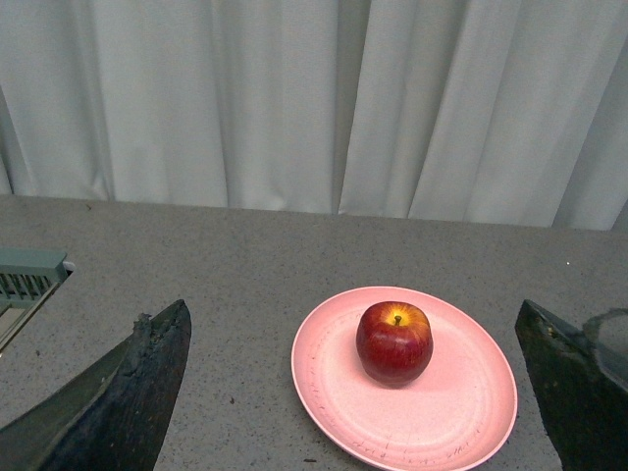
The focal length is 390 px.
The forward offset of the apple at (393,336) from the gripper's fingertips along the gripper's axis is 19 centimetres.
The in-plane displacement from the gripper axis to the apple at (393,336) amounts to 7 centimetres to the right and 19 centimetres down.
